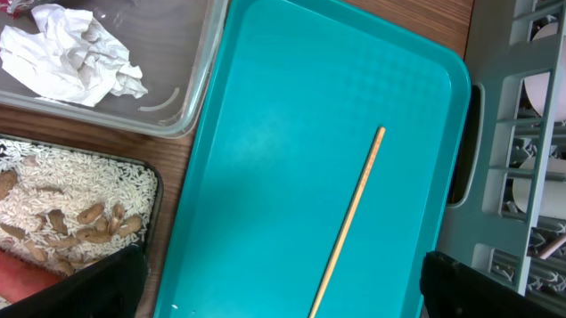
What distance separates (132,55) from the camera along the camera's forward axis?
26.0cm

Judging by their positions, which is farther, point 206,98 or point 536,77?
point 536,77

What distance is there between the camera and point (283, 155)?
12.03 inches

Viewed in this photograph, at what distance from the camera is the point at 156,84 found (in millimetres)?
266

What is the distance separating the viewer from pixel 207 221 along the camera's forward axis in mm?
286

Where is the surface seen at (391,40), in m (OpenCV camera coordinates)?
(0.125, -0.137, 0.332)

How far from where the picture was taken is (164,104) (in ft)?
0.88

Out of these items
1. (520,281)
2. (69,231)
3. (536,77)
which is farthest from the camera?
(536,77)

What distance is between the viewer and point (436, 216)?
35.4 centimetres

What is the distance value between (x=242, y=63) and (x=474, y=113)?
0.924ft

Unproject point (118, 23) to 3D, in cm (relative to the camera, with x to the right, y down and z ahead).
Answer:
(-14.6, -12.1, 25.6)

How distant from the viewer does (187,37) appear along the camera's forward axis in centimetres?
27.2

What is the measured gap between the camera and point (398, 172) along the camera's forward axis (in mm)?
347

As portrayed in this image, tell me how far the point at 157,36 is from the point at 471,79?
14.33 inches

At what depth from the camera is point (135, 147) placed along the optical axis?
0.27 meters

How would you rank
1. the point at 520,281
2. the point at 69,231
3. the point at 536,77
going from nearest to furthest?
the point at 69,231 → the point at 520,281 → the point at 536,77

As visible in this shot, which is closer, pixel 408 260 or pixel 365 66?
pixel 365 66

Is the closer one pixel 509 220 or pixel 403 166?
pixel 509 220

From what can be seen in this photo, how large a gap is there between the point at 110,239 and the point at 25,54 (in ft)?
0.52

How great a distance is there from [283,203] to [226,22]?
186 mm

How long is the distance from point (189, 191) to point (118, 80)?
111mm

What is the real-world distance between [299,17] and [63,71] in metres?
0.22

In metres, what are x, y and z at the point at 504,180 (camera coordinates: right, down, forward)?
(0.240, 0.023, 0.309)
